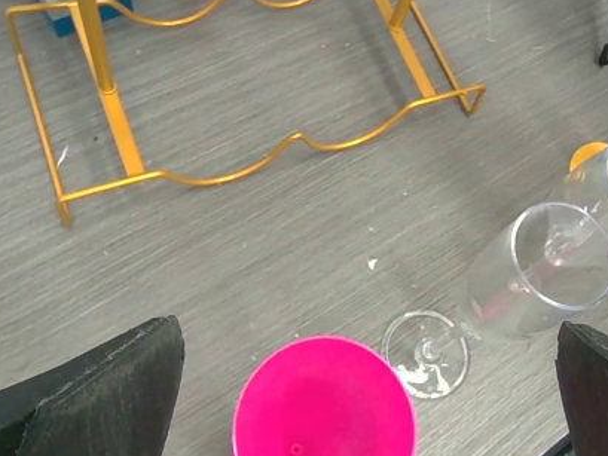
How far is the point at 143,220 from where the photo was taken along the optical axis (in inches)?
19.06

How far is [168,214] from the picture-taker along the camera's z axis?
488mm

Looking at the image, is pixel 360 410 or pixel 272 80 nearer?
pixel 360 410

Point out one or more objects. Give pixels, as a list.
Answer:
- pink glass (324,431)

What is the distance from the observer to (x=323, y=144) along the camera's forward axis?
1.715 feet

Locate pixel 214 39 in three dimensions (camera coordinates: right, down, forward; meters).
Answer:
(-0.072, -0.158, 0.557)

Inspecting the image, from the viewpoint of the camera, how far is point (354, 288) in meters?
0.484

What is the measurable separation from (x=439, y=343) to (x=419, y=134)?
0.185m

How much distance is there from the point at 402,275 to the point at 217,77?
8.70 inches

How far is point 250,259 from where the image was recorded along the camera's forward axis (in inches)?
19.02

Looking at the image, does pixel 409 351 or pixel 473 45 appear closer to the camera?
pixel 409 351

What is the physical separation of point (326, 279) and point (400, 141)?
0.468 feet

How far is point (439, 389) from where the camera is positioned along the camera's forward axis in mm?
460

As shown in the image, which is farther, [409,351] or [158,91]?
[158,91]

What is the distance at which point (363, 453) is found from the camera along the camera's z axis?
341 mm

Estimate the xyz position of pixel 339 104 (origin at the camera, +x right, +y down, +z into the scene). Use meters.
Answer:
(0.032, -0.104, 0.549)

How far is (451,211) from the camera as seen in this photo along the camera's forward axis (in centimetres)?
52.3

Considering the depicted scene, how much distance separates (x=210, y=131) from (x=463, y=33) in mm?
261
